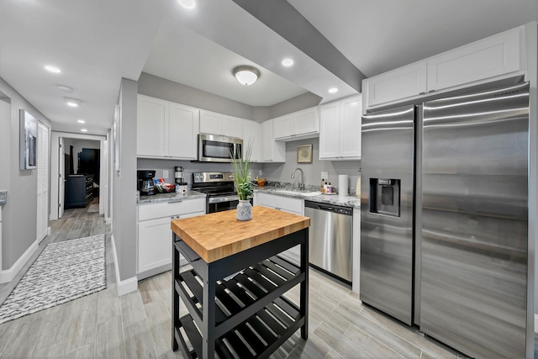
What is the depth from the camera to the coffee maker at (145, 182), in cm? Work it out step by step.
Opposite edges: (146, 169), (146, 195)
Actual size across the view: about 36.8 cm
Size in the image = 195 - 169 = 26 px
Focal length: about 200 px
Distance from the camera = focal length * actual size / size in the image = 200 * 36.8 / 26 = 283.1 cm
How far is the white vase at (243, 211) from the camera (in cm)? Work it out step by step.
Opposite edges: (244, 200), (244, 221)
Actual size across the view: about 15.5 cm
Size in the image = 221 - 200 = 21 px
Distance from the camera = focal length * actual size / size in the image = 200 * 15.5 / 21 = 147.6 cm
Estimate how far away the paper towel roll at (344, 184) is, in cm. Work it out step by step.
Opposite edges: (343, 174), (343, 196)
Actual size across the view: about 31.7 cm
Size in the image = 196 - 174 = 22 px
Distance from the camera = focal length * actual size / size in the image = 200 * 31.7 / 22 = 288.2 cm
